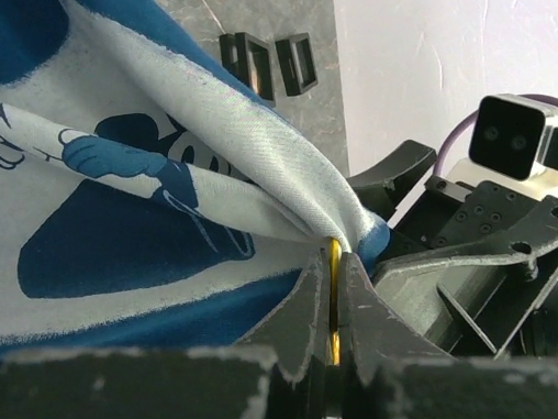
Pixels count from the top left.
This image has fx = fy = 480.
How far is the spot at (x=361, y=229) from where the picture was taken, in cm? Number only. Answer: 15.9
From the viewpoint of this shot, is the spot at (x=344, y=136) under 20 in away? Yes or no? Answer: No
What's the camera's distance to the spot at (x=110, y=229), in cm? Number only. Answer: 23.7
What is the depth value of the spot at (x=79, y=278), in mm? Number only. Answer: 239
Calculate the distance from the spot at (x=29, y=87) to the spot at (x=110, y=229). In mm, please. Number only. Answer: 79
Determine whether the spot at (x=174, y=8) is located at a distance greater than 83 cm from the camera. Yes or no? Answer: No
